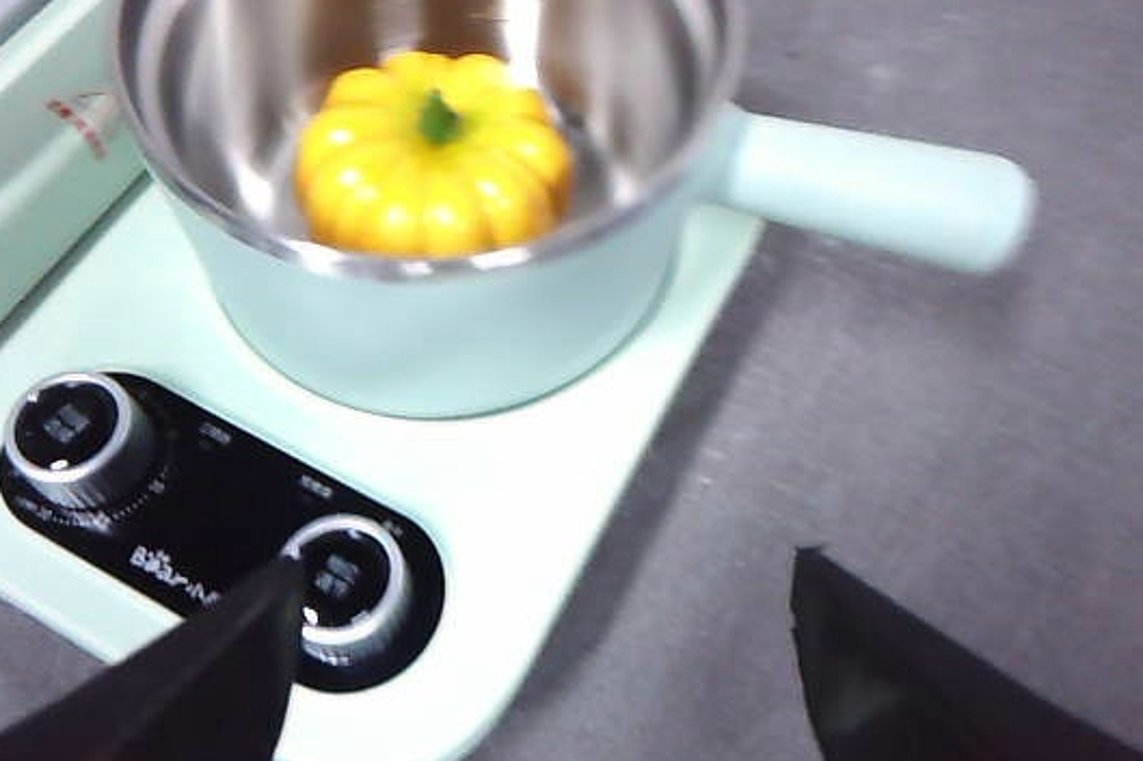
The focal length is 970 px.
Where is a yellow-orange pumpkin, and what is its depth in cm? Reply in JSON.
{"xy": [435, 156], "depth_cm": 26.8}
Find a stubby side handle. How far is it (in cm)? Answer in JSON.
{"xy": [884, 193], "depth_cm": 25.9}
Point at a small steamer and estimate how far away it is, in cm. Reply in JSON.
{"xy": [485, 301], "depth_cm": 22.8}
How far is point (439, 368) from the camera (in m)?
0.257
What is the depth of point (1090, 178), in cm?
41.4
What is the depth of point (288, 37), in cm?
28.9
